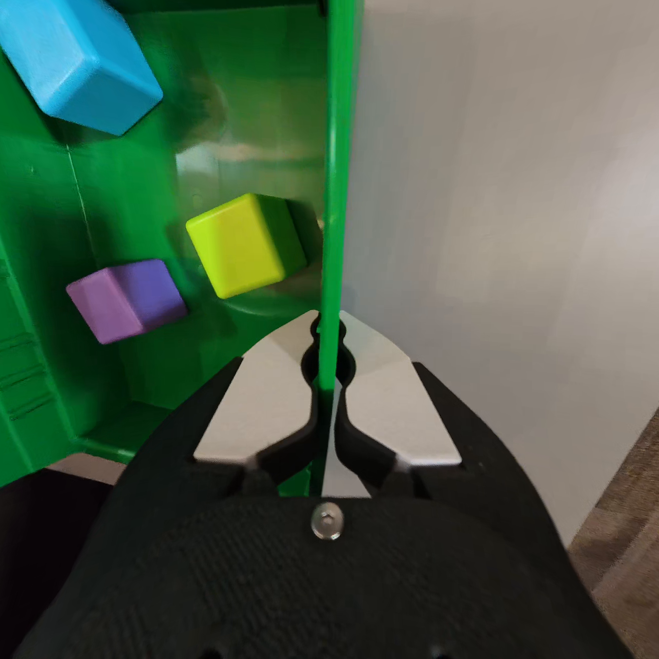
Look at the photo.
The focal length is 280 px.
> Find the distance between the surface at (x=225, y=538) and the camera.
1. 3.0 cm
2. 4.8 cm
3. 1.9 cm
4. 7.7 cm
2. 4.8 cm
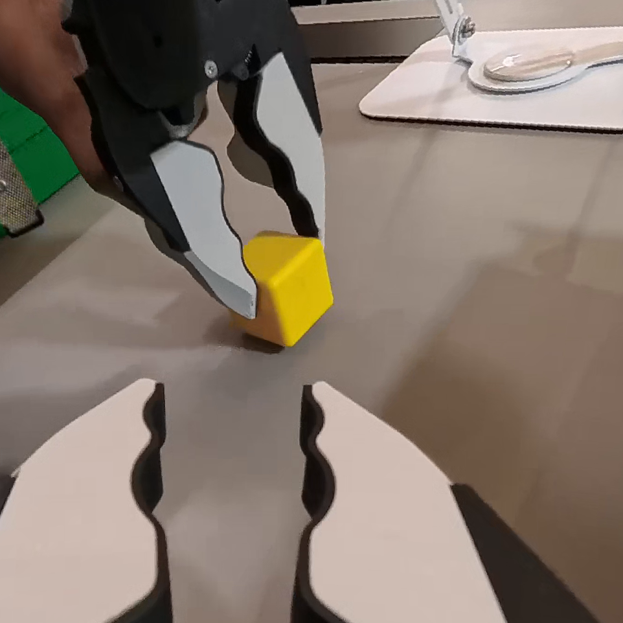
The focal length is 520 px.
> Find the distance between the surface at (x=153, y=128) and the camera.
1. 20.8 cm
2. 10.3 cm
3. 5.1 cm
1. 20.8 cm
